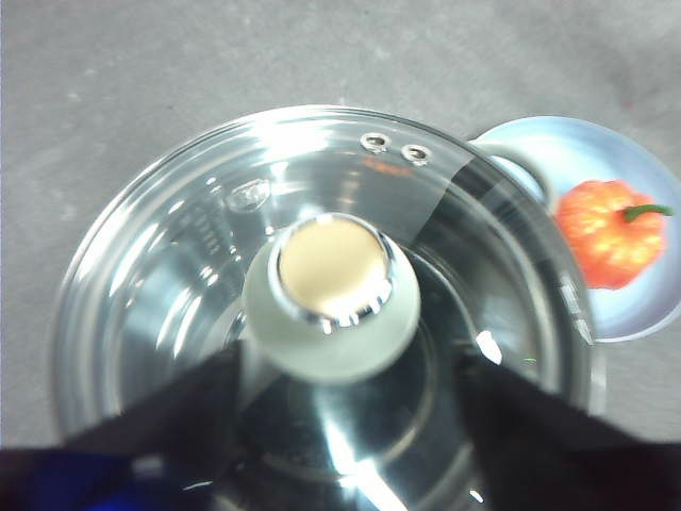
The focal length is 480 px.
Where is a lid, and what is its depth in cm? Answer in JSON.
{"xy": [348, 244], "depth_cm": 17.4}
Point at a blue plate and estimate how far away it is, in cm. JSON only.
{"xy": [580, 151], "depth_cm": 44.4}
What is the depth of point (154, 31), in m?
0.492
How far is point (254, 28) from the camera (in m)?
0.503
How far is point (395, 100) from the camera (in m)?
0.468
